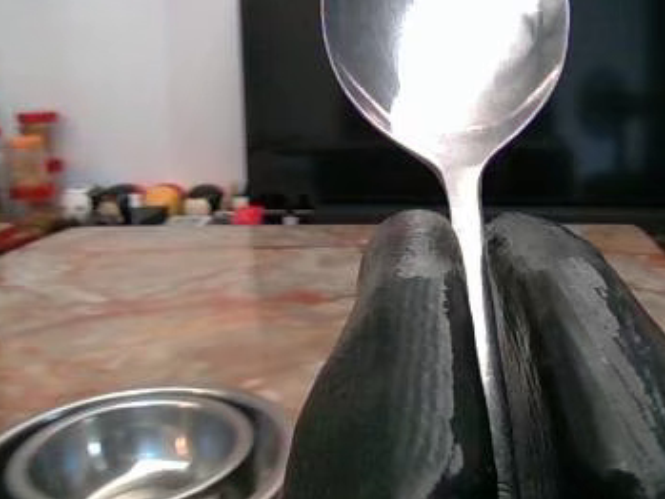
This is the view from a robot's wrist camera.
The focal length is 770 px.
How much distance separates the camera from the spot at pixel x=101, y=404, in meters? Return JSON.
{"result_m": 0.447}
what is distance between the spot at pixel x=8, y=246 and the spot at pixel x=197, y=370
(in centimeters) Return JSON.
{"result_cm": 76.1}
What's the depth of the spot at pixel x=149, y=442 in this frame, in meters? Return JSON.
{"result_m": 0.436}
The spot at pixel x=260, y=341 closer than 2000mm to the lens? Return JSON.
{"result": true}
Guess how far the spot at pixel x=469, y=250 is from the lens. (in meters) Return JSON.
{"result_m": 0.102}
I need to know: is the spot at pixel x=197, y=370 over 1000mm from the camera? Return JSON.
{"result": false}
